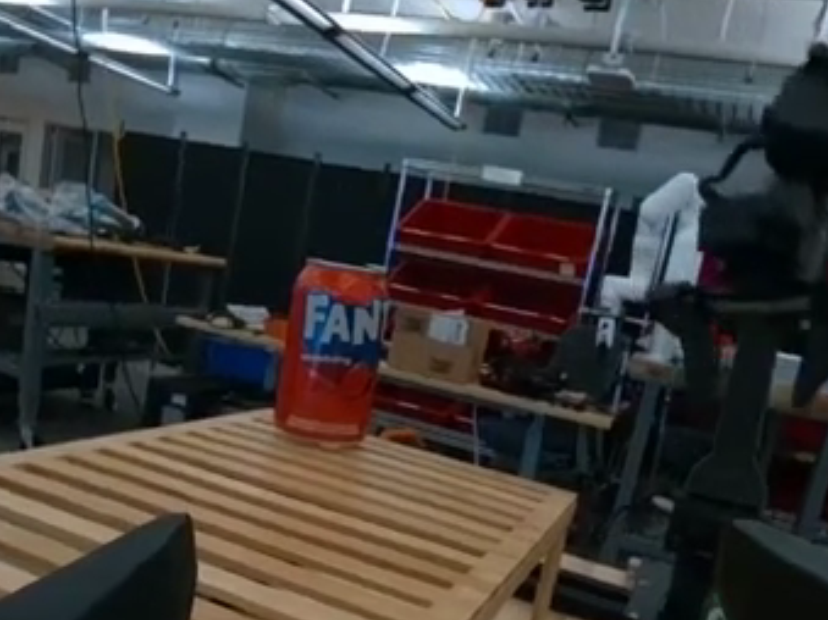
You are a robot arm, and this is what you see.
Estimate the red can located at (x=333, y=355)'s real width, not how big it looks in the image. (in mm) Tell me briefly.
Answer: The red can located at (x=333, y=355) is roughly 66 mm across.
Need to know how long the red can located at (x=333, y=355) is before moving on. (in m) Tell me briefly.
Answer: The object referred to as the red can located at (x=333, y=355) is roughly 0.118 m long.
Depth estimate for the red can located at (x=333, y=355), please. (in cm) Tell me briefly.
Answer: The red can located at (x=333, y=355) has a depth from the camera of 52.3 cm.
